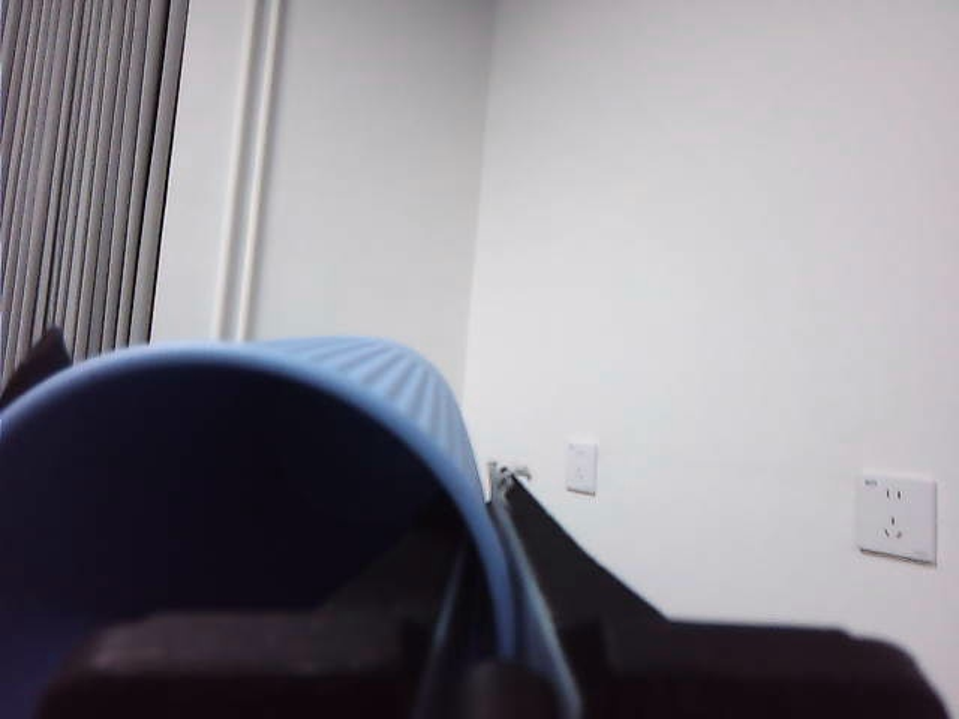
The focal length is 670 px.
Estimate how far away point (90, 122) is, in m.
1.304
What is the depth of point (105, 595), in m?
0.123
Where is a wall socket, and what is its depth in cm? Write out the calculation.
Pixel: (895, 517)
Edge pixels: (896, 474), (896, 557)
Size in the image = 557 - 474 = 83 px
Actual size ≈ 9.5 cm
Depth = focal length × actual size / size in the image = 670 × 9.5 / 83 = 76.7 cm
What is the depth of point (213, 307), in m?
1.218
